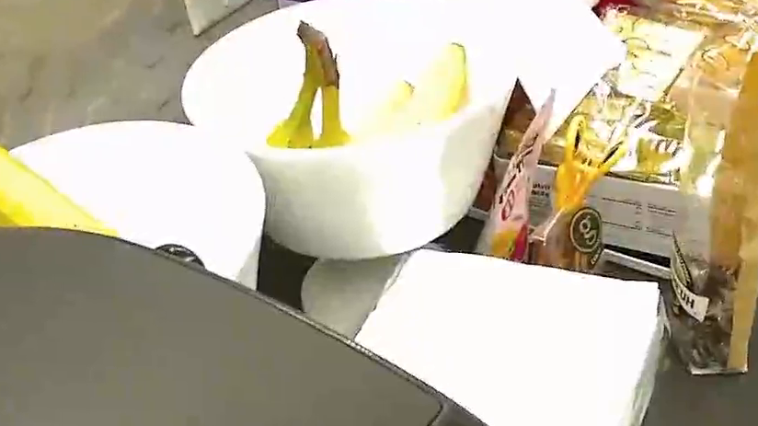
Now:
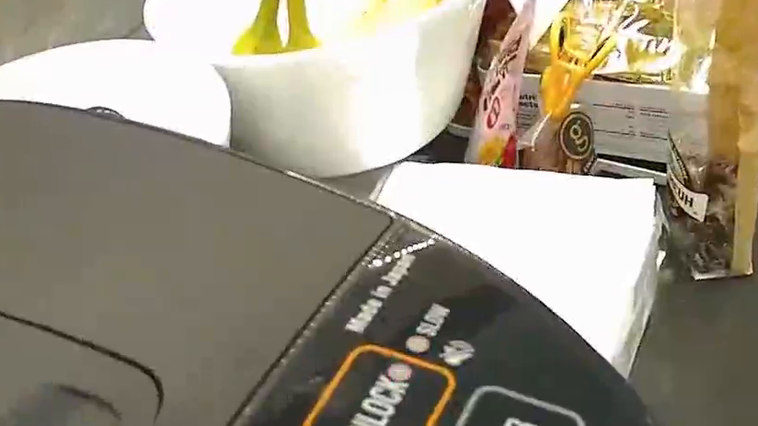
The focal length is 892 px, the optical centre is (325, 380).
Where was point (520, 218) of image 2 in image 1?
[533, 318]
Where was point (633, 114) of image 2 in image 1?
[640, 210]
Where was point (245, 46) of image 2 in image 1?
[279, 139]
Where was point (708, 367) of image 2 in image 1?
out of view
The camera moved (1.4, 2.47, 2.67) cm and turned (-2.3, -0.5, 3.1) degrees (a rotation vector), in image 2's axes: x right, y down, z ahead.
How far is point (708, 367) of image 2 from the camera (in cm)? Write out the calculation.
Match in image 1: out of view, so can't triangulate
Depth ≈ 54.4 cm
